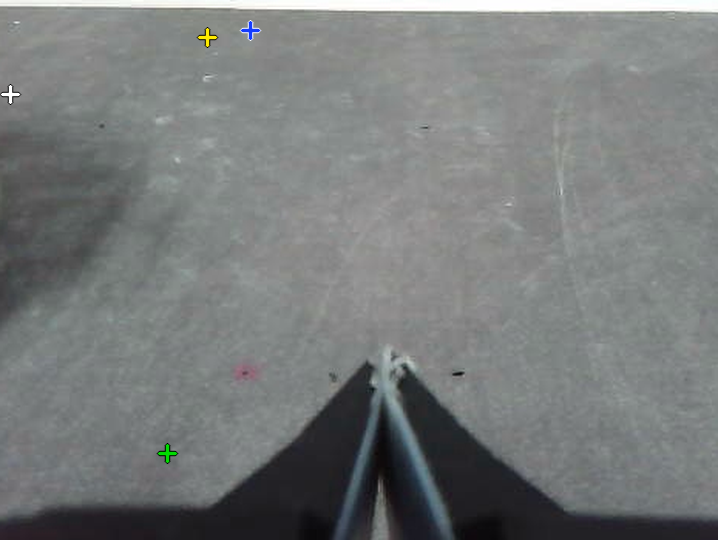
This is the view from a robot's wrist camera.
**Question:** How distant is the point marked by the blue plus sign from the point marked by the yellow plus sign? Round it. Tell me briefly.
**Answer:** 0.04 meters

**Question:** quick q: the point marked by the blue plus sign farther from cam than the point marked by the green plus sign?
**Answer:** yes

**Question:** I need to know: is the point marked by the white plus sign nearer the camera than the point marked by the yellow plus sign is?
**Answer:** yes

